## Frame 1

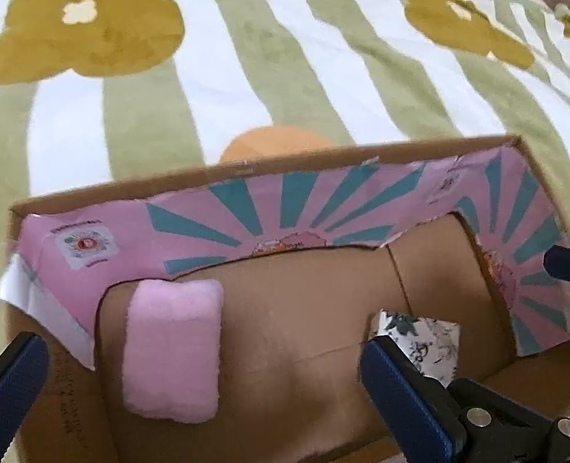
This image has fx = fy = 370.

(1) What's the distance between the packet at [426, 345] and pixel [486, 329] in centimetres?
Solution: Around 7.7 cm.
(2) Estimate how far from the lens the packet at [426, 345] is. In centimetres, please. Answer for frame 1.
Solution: Around 21.1 cm.
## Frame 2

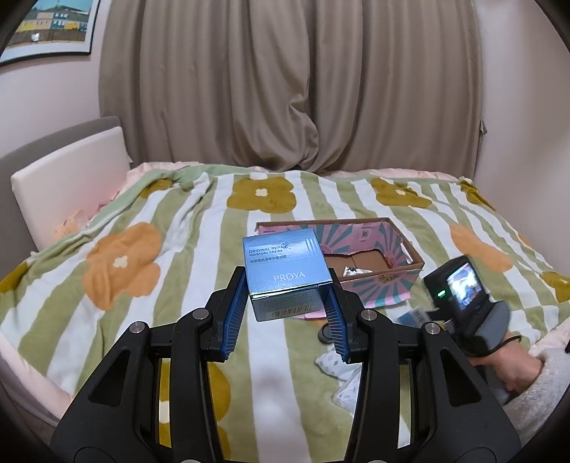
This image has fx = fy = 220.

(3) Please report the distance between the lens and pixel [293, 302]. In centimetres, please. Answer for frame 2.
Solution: Around 11.2 cm.
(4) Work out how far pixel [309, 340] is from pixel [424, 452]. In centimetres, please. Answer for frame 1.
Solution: Around 15.1 cm.
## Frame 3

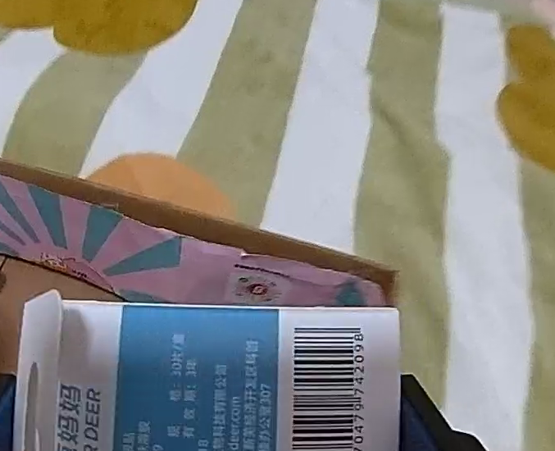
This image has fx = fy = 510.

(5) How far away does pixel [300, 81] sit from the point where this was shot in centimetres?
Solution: Around 38.7 cm.
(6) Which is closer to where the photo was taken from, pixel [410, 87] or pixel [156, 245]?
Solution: Pixel [156, 245].
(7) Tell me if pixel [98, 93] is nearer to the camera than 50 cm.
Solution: Yes.
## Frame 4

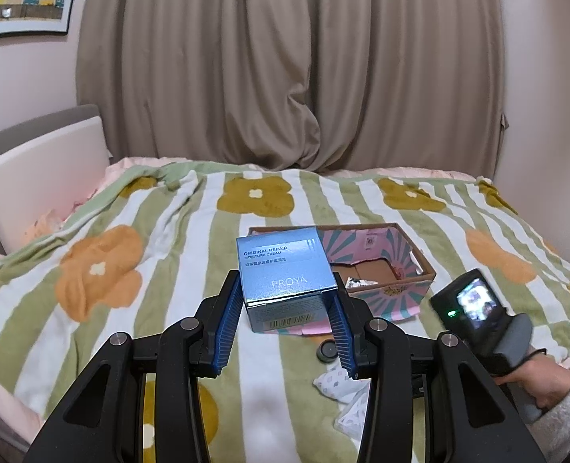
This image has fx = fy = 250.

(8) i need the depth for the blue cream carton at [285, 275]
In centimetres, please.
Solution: Around 11.2 cm.
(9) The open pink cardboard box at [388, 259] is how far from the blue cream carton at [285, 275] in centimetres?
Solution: Around 49.5 cm.
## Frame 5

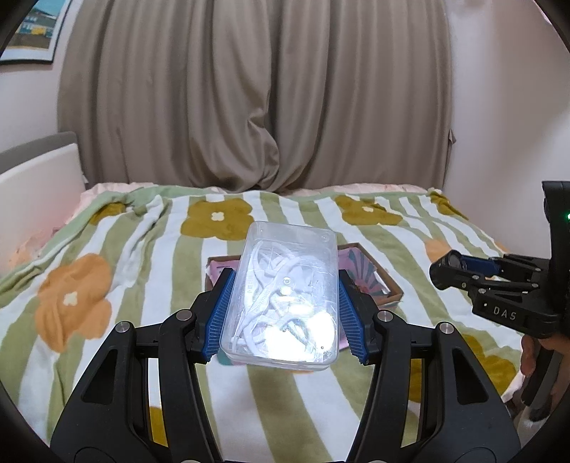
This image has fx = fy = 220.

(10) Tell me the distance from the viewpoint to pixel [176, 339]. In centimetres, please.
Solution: Around 6.5 cm.
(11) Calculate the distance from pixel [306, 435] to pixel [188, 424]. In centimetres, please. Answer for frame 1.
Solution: Around 7.0 cm.
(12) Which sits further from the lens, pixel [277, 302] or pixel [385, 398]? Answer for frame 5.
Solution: Pixel [277, 302].
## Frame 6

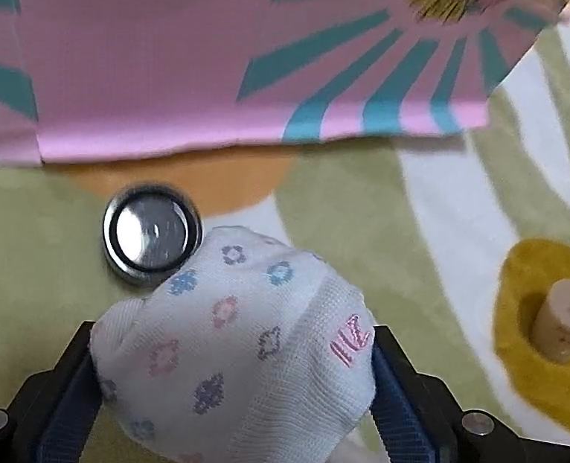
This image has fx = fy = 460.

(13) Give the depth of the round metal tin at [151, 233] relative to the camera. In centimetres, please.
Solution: Around 17.2 cm.
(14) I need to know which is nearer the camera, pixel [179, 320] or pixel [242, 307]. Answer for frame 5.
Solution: Pixel [179, 320].
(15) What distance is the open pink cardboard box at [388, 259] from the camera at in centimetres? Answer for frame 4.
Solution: Around 53.9 cm.
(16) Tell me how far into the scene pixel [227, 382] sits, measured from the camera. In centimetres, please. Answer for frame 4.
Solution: Around 33.0 cm.
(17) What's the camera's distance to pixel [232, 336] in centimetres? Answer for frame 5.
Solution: Around 9.3 cm.
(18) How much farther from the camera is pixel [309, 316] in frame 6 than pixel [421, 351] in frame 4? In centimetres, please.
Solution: 3.1 cm.
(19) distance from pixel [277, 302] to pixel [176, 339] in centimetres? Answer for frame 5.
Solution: Around 5.1 cm.
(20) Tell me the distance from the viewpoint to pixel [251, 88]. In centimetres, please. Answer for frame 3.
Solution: Around 37.8 cm.
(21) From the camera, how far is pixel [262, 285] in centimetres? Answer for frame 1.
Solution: Around 22.7 cm.
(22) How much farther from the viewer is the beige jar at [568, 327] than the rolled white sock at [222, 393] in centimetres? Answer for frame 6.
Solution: Around 10.6 cm.
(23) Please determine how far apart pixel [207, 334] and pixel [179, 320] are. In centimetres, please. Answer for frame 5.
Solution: Around 1.3 cm.
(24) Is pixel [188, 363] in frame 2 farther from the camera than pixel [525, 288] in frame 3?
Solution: No.
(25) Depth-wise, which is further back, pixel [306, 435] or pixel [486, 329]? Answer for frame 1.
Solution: Pixel [486, 329].
